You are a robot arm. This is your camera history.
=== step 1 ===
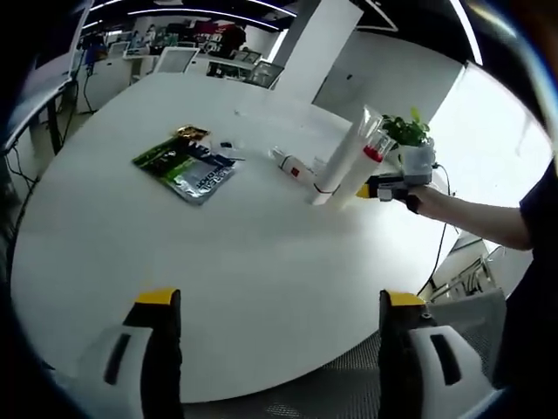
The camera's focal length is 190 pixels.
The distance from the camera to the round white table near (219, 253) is 19.3 centimetres.
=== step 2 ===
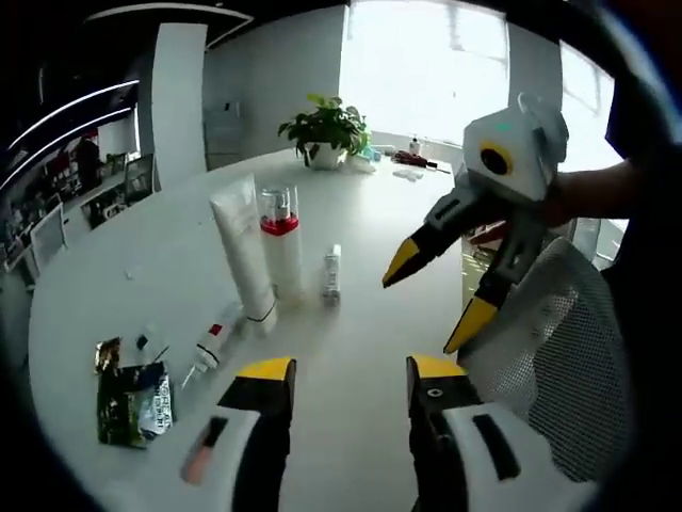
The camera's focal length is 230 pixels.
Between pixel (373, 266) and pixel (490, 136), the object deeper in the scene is pixel (373, 266).
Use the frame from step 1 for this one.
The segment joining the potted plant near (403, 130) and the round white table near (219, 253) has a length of 104.0 centimetres.
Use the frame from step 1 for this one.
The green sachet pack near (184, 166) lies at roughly 25.2 centimetres from the camera.
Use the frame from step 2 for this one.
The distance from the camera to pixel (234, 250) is 18.0 centimetres.
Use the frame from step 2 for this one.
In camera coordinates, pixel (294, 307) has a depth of 30.2 centimetres.
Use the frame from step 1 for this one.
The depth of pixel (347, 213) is 34.6 centimetres.
